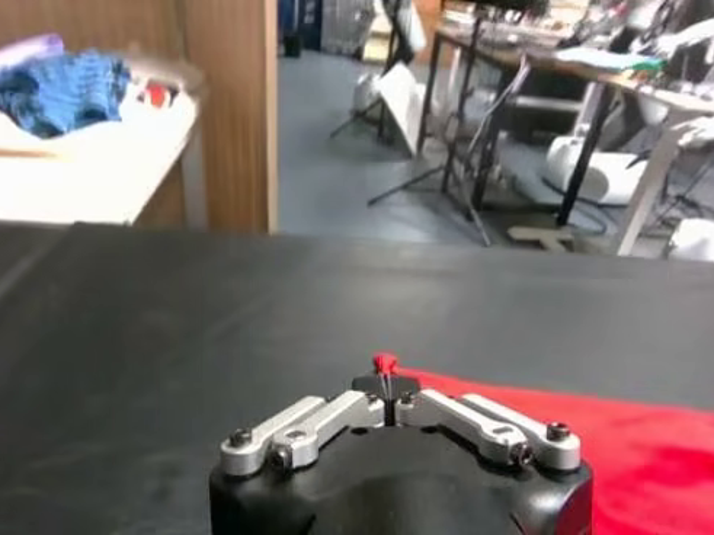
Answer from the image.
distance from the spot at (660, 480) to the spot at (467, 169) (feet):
8
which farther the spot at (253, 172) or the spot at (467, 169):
spot at (467, 169)
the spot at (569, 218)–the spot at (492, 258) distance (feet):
7
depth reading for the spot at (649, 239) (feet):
8
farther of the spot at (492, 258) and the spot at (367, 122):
spot at (367, 122)
